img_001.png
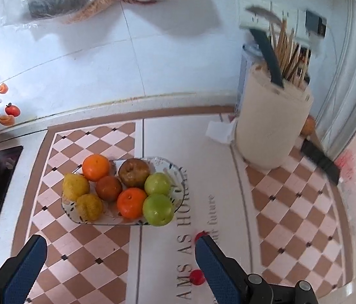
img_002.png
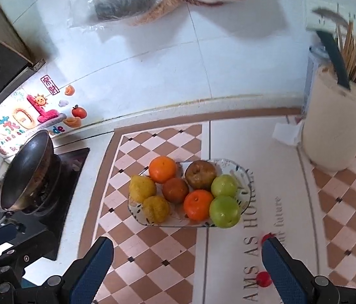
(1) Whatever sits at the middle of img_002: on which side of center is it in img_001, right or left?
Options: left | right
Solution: left
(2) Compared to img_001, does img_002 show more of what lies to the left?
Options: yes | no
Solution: yes
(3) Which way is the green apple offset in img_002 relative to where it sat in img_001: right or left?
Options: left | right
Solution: right
